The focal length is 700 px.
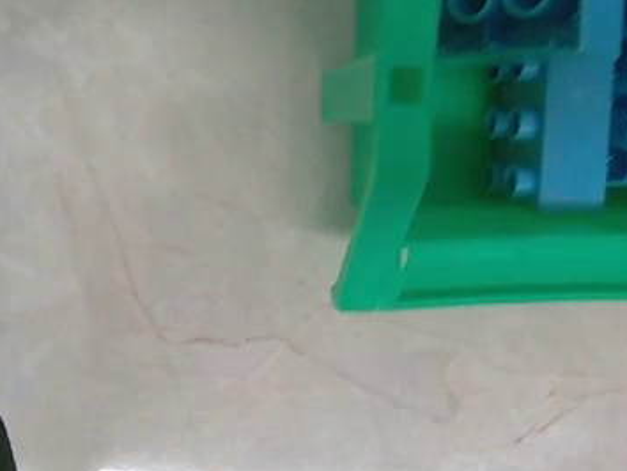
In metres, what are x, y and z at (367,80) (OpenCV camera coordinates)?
(0.011, -0.031, 0.138)

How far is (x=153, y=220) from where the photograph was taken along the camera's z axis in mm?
202

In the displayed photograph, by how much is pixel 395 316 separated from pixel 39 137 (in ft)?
0.385

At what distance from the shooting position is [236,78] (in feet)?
0.655

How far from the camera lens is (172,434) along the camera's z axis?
0.698ft

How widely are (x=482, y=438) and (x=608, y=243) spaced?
0.084m

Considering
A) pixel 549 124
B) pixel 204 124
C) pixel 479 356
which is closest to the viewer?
pixel 549 124

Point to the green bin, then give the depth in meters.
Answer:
[392, 23], 0.126 meters

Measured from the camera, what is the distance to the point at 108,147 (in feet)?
0.648

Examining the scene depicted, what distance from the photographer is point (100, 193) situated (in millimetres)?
199

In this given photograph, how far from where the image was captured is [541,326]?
22.5 centimetres

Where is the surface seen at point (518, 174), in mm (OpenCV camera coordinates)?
(55, -16, 185)

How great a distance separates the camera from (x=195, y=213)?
0.669 feet

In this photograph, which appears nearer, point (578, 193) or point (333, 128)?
point (578, 193)

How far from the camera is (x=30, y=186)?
0.643ft

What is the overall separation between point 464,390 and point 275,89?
4.41 inches

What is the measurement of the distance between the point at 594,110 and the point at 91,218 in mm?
142

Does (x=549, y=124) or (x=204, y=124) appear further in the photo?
(x=204, y=124)
